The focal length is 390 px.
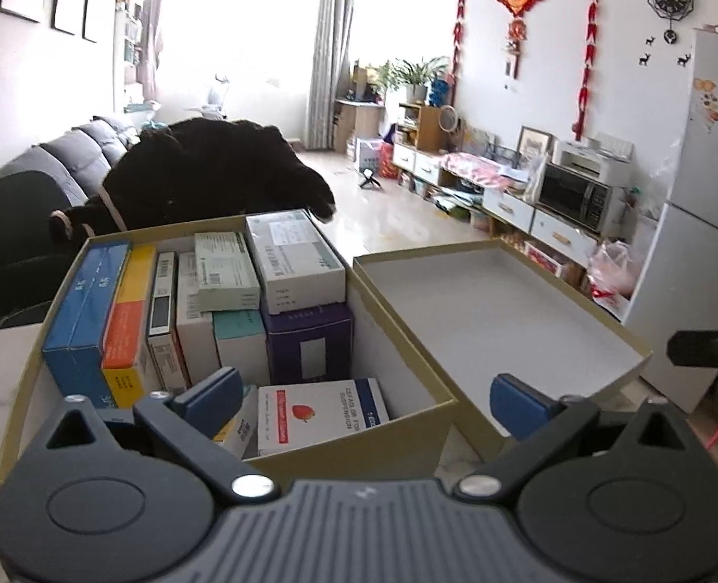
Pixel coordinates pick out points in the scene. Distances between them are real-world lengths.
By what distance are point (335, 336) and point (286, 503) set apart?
9.68 inches

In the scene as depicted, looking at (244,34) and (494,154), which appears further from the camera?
(244,34)

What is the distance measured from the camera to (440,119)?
9.798ft

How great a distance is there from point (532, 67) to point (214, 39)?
349.8 cm

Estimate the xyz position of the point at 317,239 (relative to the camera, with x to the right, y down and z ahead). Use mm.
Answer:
(-37, -47, 343)

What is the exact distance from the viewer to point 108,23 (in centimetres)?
217.3

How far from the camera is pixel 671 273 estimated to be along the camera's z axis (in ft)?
3.738

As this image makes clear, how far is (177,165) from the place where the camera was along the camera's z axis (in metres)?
0.817

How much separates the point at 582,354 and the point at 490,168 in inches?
92.24

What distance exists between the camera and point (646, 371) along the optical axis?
1301 millimetres

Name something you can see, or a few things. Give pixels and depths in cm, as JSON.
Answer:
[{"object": "packed box", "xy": [348, 445], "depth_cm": 16.1}]

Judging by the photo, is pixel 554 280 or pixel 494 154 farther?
pixel 494 154

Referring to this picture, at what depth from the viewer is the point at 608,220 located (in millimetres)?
1630

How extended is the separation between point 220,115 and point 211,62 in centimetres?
89.4

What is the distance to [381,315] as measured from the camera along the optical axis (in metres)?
0.257

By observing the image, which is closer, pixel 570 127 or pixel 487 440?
pixel 487 440

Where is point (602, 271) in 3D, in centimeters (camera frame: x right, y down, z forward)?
(113.4, -8.7, 155.3)

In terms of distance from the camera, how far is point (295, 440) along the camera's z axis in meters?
0.223
